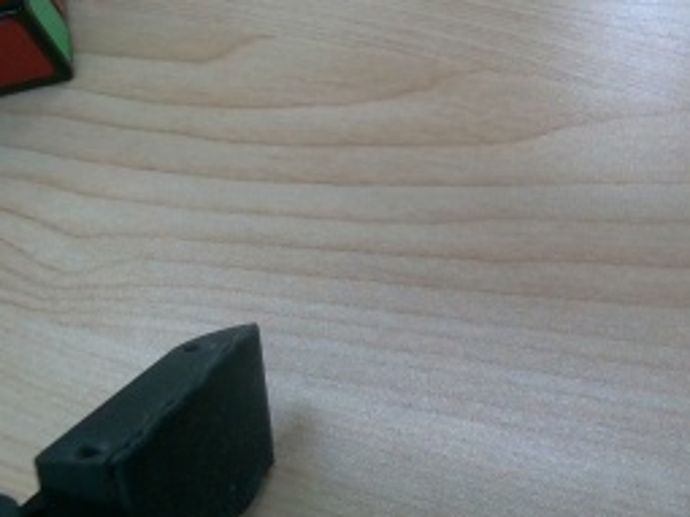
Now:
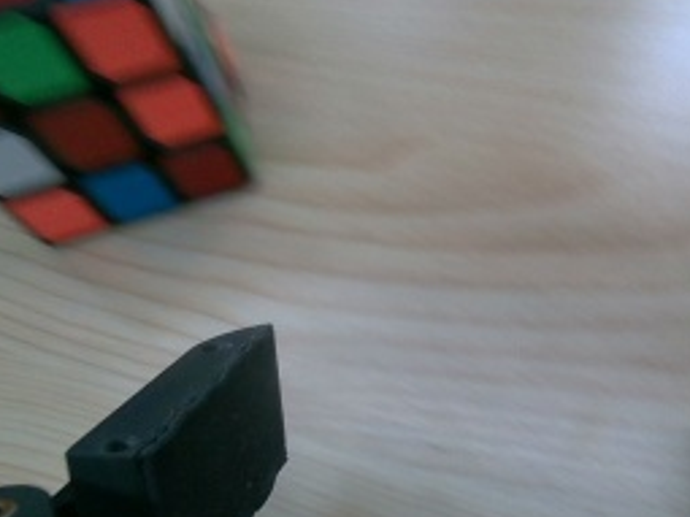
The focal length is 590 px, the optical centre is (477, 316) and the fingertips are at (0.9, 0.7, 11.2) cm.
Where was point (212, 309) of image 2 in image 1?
[14, 206]
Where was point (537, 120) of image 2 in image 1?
[388, 14]
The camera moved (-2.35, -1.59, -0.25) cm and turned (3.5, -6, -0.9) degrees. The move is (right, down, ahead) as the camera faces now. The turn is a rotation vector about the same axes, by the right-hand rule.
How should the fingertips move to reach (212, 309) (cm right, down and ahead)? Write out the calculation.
In image 1: (14, 206)
Lens distortion: small
Corrected for the turn = (14, 206) rotated by (-3.5, 6, 0.9) degrees = (112, 243)
Disparity in x = 112 - 212 = -100 px
Pixels from centre = 112 - 477 = -365 px
Depth = (focal length * move right - pixels from centre * move ahead) / disparity = (590 * (-2.35) - (-365) * (-0.25)) / (-100) = (-1386.5 - 91.25) / (-100) = -1477.75 / (-100) = 14.8 cm
Right of the camera = (x - centre x) * depth / focal length = (212 - 477) * 14.8 / 590 = -6.6 cm
Down from the camera = (y - centre y) * depth / focal length = (309 - 316) * 14.8 / 590 = -0.2 cm
Offset = (right, down, depth) - fingertips = (-6.6, -0.2, 14.8) - (0.9, 0.7, 11.2) = (-7.5, -0.9, 3.6) cm
Would closing now pinch that exact spot? no
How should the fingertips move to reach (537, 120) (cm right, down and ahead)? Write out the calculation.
In image 1: (388, 14)
Lens distortion: small
Corrected for the turn = (388, 14) rotated by (-3.5, 6, 0.9) degrees = (456, 60)
Disparity in x = 456 - 537 = -81 px
Pixels from centre = 456 - 477 = -21 px
Depth = (focal length * move right - pixels from centre * move ahead) / disparity = (590 * (-2.35) - (-21) * (-0.25)) / (-81) = (-1386.5 - 5.25) / (-81) = -1391.75 / (-81) = 17.2 cm
Right of the camera = (x - centre x) * depth / focal length = (537 - 477) * 17.2 / 590 = 1.7 cm
Down from the camera = (y - centre y) * depth / focal length = (120 - 316) * 17.2 / 590 = -5.7 cm
Offset = (right, down, depth) - fingertips = (1.7, -5.7, 17.2) - (0.9, 0.7, 11.2) = (0.8, -6.4, 6.0) cm
Would closing now pinch that exact spot? no
